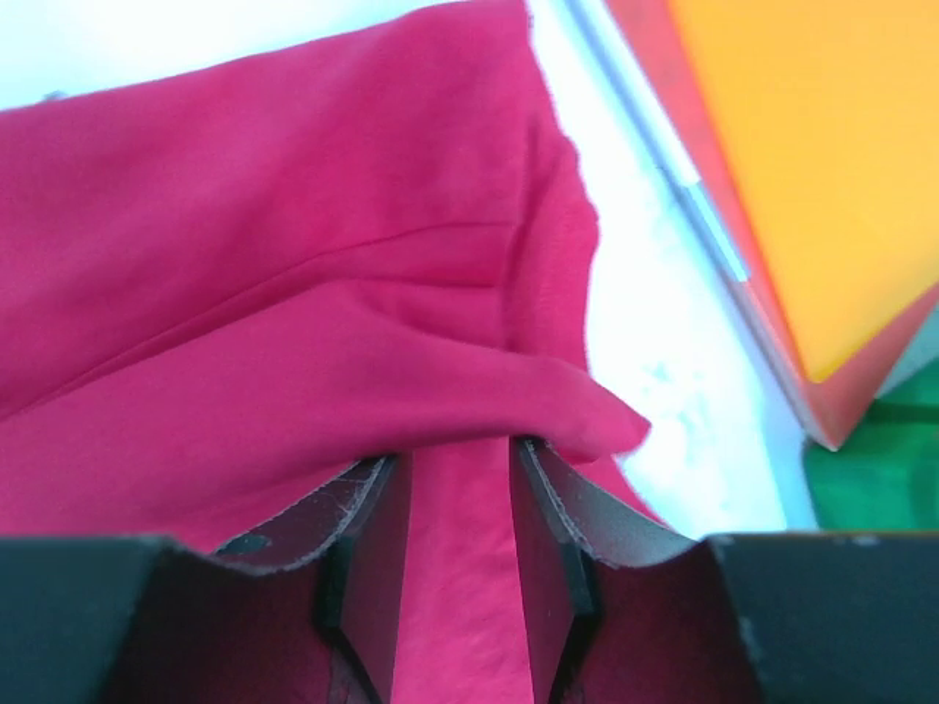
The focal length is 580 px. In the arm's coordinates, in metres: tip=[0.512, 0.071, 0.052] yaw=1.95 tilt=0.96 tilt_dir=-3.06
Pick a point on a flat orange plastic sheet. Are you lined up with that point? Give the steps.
Flat orange plastic sheet: pixel (822, 162)
Where the gripper would land, going straight down: (453, 431)
Gap right in the image ~ 0.164 m
Gap up in the image ~ 0.100 m
Image right, in the arm's axes = (cos(yaw), sin(yaw)) = (cos(1.95), sin(1.95)) = (-0.370, 0.929)
Image up, in the arm's axes = (-sin(yaw), cos(yaw)) = (-0.929, -0.370)
Move = gap right * image right + gap up * image up = 0.164 * (-0.370, 0.929) + 0.100 * (-0.929, -0.370) = (-0.154, 0.115) m
New position = tip + move = (0.512, 0.071) + (-0.154, 0.115) = (0.358, 0.186) m
Distance to move = sqrt((-0.154)**2 + 0.115**2) = 0.192 m
Lined up (within 0.02 m)? 0.192 >= 0.02, so no
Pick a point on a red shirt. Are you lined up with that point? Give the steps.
Red shirt: pixel (294, 294)
Where the gripper would land, going straight down: (453, 431)
Gap right in the image ~ -0.039 m
Gap up in the image ~ 0.037 m
Image right, in the arm's axes = (cos(yaw), sin(yaw)) = (cos(1.95), sin(1.95)) = (-0.370, 0.929)
Image up, in the arm's axes = (-sin(yaw), cos(yaw)) = (-0.929, -0.370)
Move = gap right * image right + gap up * image up = -0.039 * (-0.370, 0.929) + 0.037 * (-0.929, -0.370) = (-0.020, -0.050) m
New position = tip + move = (0.512, 0.071) + (-0.020, -0.050) = (0.492, 0.021) m
Distance to move = sqrt((-0.020)**2 + (-0.050)**2) = 0.054 m
Lined up (within 0.02 m)? 0.054 >= 0.02, so no
